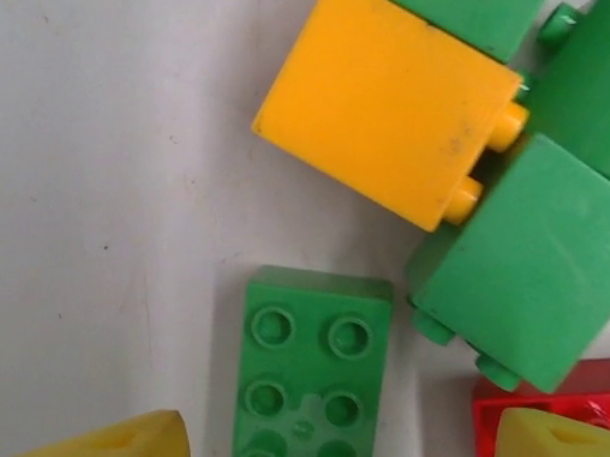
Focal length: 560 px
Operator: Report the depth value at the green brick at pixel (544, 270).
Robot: Roughly 3.9 inches.
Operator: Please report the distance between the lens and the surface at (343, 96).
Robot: Roughly 3.9 inches.
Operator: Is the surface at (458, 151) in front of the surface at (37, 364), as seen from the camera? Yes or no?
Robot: Yes.
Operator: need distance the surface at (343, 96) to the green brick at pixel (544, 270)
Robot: Roughly 1.9 inches.
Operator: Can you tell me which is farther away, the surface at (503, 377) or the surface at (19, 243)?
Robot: The surface at (19, 243).
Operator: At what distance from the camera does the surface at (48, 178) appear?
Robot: Roughly 5.5 inches.
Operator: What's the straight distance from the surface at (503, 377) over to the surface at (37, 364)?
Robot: Roughly 4.6 inches.
